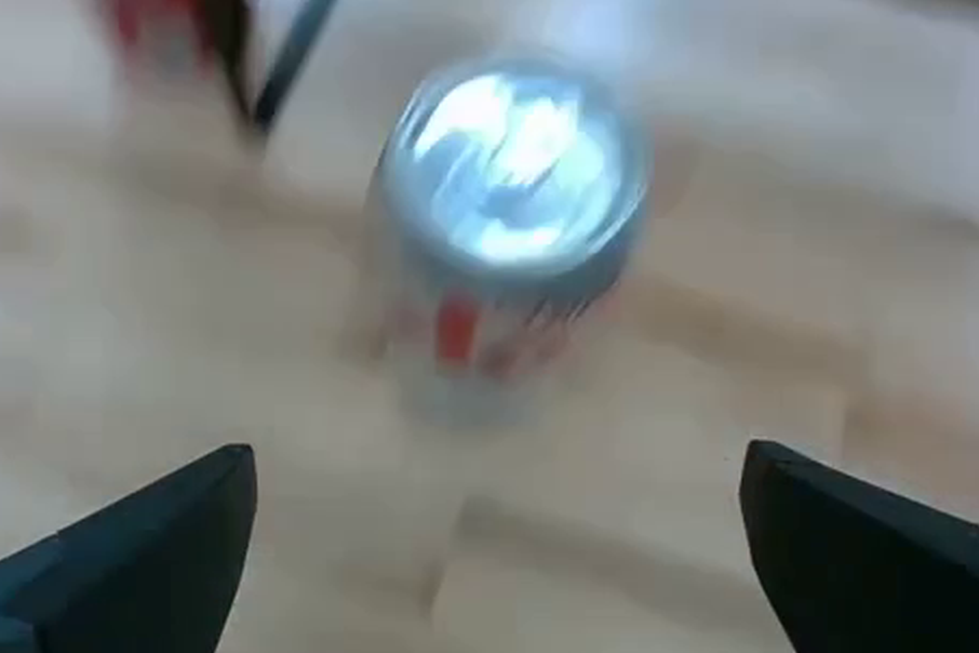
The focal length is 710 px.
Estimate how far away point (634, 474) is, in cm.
25.7
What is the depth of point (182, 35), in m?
0.29
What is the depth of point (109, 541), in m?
0.07
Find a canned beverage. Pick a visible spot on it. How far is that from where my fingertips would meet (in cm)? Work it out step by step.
Where the fingertips would meet: pixel (511, 484), depth ≈ 10.9 cm
Canned beverage: pixel (513, 174), depth ≈ 14.7 cm
Ahead = object depth - fingertip depth = 14.7 - 10.9 = 3.8 cm
Right of the fingertips ≈ 0.4 cm
Down from the fingertips ≈ -5.8 cm
Straight-line distance = √(ahead² + right² + down²) = √(3.8² + 0.4² + (-5.8)²) = 6.9 cm
